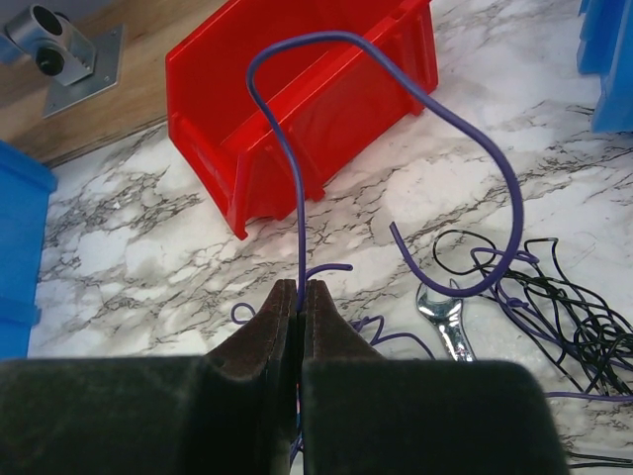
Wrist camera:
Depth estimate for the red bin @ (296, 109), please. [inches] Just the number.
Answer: 7.7
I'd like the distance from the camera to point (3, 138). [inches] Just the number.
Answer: 16.8
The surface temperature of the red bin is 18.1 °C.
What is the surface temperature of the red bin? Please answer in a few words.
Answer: 18.1 °C
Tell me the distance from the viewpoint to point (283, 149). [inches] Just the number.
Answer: 8.1
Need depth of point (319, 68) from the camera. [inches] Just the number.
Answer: 12.1
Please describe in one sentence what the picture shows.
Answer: A dark gripper holds a cable above a marble-patterned surface on which plastic bins, a wrench and tangled cables are lying.
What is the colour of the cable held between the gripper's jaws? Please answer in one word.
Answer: Purple
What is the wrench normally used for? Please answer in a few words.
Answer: Tightening or loosening nuts and bolts.
